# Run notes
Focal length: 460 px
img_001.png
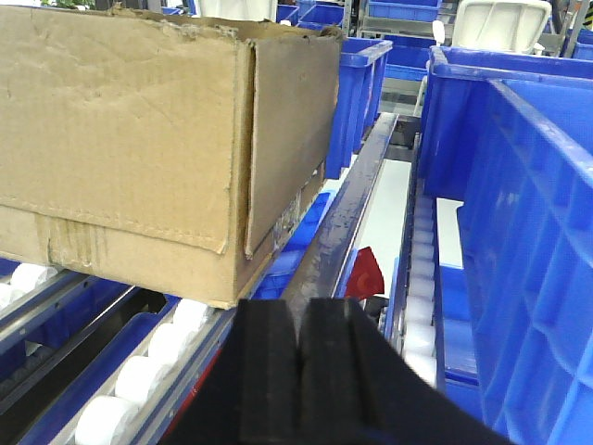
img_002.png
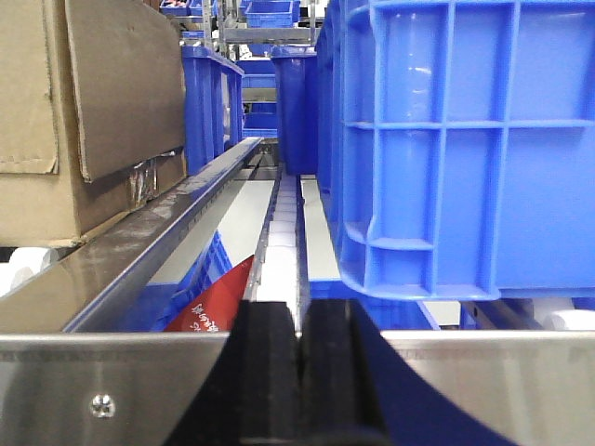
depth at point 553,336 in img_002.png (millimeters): 179
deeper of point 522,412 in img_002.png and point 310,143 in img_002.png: point 310,143 in img_002.png
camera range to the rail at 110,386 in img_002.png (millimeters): 166
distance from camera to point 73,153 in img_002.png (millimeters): 309
